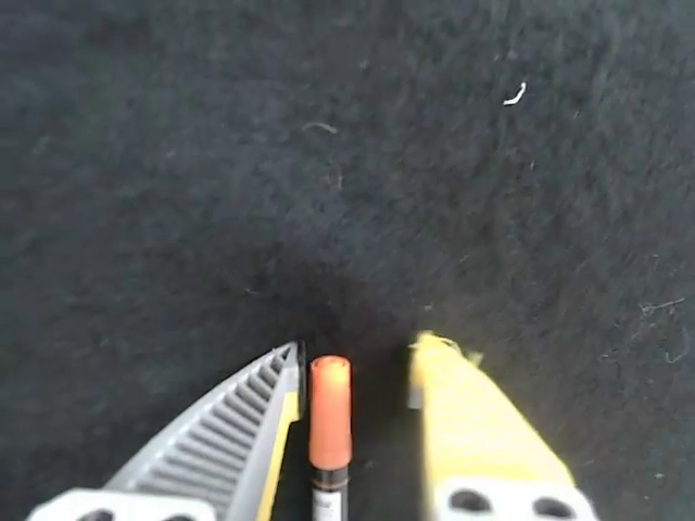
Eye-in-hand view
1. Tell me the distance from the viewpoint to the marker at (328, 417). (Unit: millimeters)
Approximately 118 mm
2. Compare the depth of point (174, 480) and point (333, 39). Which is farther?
Point (333, 39)
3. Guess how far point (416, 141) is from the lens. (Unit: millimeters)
Approximately 135 mm
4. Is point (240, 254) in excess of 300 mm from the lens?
No
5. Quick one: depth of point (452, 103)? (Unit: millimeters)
Approximately 136 mm
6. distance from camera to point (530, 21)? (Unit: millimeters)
Approximately 136 mm
